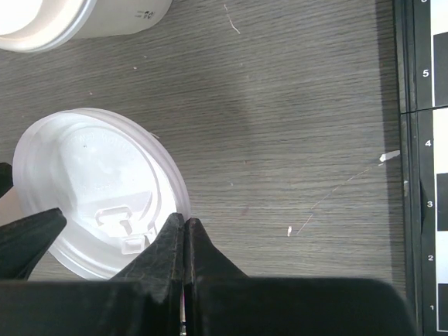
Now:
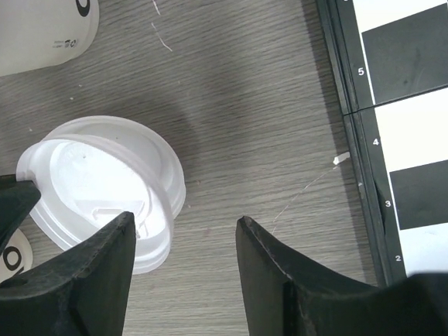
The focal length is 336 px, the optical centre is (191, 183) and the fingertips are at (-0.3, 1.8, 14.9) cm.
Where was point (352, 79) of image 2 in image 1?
[415, 79]
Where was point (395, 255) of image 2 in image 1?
[428, 255]
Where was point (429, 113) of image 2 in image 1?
out of view
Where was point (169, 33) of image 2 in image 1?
[240, 16]
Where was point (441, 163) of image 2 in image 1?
out of view
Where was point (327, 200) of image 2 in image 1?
[367, 195]
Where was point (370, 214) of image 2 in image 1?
[410, 212]
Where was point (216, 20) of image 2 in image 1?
[287, 8]
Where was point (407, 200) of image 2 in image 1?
out of view
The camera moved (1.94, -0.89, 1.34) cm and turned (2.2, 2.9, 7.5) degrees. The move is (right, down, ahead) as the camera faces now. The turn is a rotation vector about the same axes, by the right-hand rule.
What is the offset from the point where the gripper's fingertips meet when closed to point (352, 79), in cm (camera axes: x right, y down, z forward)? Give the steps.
In image 1: (415, 79)
Lens distortion: small
Without the rotation = (415, 79) rotated by (-2.2, -2.9, -7.5) degrees = (375, 70)
Parallax in x = 375 − 352 = 23 px
Pixels from centre = 375 − 191 = 184 px
Depth = (focal length × move right − pixels from centre × move ahead) / parallax = (336 × 1.94 − 184 × 1.34) / 23 = (651.84 − 246.56) / 23 = 405.28 / 23 = 17.6 cm
Right of the camera = (x − centre x) × depth / focal length = (352 − 191) × 17.6 / 336 = 8.4 cm
Down from the camera = (y − centre y) × depth / focal length = (79 − 183) × 17.6 / 336 = -5.4 cm
Offset = (right, down, depth) − fingertips = (8.4, -5.4, 17.6) − (-0.3, 1.8, 14.9) = (8.7, -7.2, 2.7) cm
If I closed now, would that point be between the fingertips? no
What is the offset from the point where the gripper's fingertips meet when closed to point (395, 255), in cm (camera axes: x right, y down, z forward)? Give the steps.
In image 1: (428, 255)
Lens distortion: small
Without the rotation = (428, 255) rotated by (-2.2, -2.9, -7.5) degrees = (413, 236)
Parallax in y = 236 − 255 = -19 px
Pixels from centre = 236 − 183 = 53 px
Depth = (focal length × move down − pixels from centre × move ahead) / parallax = (336 × (-0.89) − 53 × 1.34) / (-19) = (-299.04 − 71.02) / (-19) = -370.06 / (-19) = 19.5 cm
Right of the camera ≈ 12.0 cm
Down from the camera ≈ 4.3 cm
Offset = (right, down, depth) − fingertips = (12.0, 4.3, 19.5) − (-0.3, 1.8, 14.9) = (12.3, 2.5, 4.6) cm
If I closed now, would that point be between the fingertips? no
